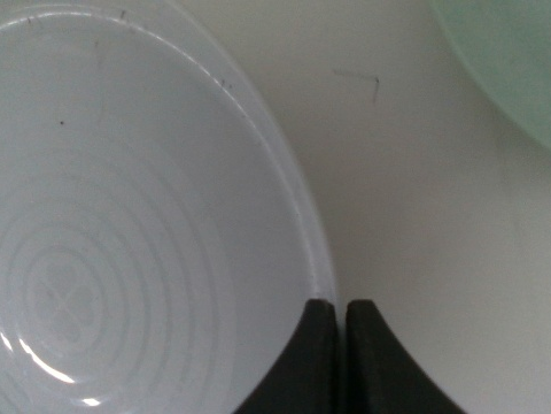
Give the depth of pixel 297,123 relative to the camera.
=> 161 mm.
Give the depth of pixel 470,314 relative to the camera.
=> 154 mm.
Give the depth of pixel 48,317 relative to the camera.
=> 181 mm.
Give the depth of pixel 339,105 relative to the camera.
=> 156 mm.
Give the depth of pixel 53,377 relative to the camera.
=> 183 mm.
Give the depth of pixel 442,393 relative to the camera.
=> 79 mm.
